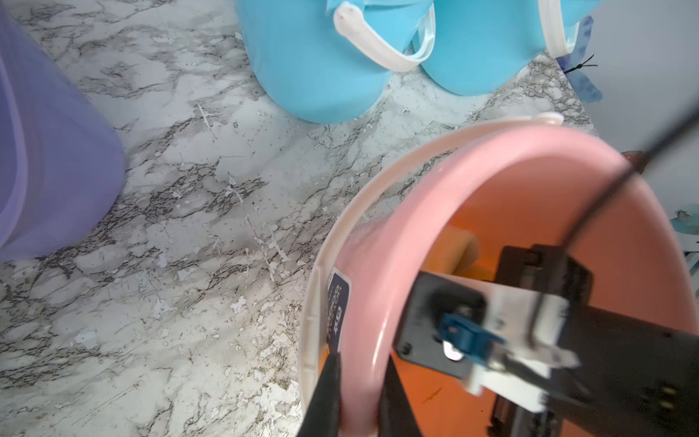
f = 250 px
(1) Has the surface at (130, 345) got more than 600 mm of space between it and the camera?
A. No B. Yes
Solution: A
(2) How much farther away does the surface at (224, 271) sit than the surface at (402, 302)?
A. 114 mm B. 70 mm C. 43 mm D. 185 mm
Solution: D
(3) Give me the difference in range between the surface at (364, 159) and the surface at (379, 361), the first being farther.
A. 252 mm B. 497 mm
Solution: A
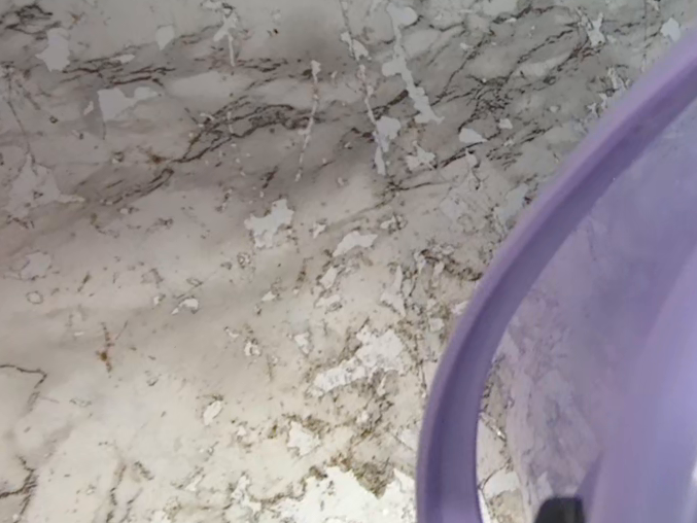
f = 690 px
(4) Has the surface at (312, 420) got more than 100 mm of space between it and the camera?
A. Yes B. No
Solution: A
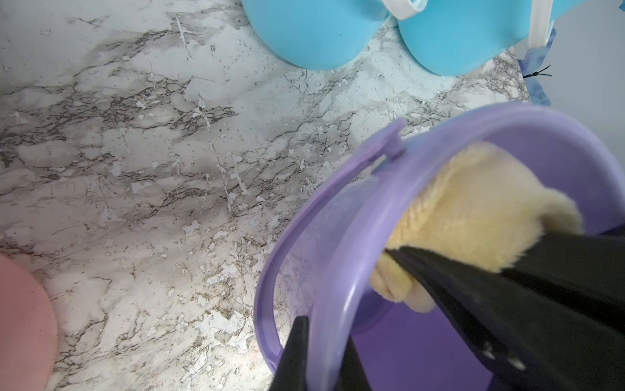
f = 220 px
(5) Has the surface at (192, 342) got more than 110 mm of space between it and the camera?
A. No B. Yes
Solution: B
